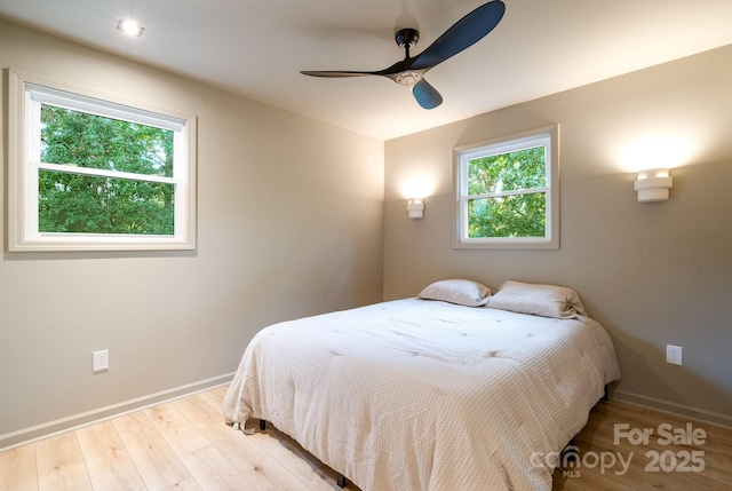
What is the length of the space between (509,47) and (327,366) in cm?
226

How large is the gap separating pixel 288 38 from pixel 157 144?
4.30 feet

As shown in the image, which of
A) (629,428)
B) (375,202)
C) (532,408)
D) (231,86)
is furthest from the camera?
(375,202)

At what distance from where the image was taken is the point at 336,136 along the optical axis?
3.62 m

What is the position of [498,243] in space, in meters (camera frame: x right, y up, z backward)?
(1.26, 0.02, -3.16)

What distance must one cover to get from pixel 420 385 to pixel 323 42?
2.08m

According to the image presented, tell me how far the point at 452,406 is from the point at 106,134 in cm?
276

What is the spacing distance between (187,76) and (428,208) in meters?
2.53

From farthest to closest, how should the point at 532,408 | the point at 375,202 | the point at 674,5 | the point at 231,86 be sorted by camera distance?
the point at 375,202 → the point at 231,86 → the point at 674,5 → the point at 532,408

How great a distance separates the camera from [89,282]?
2152 millimetres

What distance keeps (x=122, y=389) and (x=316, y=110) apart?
108 inches

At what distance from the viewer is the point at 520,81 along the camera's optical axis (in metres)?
2.61

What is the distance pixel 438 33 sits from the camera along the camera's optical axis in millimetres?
2025

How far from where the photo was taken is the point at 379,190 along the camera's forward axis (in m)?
4.11

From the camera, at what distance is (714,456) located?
1825mm

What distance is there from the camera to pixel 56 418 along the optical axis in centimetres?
204

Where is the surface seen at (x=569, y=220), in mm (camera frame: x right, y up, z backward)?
(1692, 210, -2752)

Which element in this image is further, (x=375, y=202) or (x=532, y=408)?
(x=375, y=202)

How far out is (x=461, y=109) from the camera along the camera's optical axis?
3.14 m

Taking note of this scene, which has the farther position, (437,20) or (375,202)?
(375,202)

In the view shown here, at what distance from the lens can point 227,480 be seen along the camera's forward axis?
5.36 feet

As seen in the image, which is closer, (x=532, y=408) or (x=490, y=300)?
(x=532, y=408)

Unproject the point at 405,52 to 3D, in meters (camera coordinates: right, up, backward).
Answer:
(0.26, 1.25, -2.14)
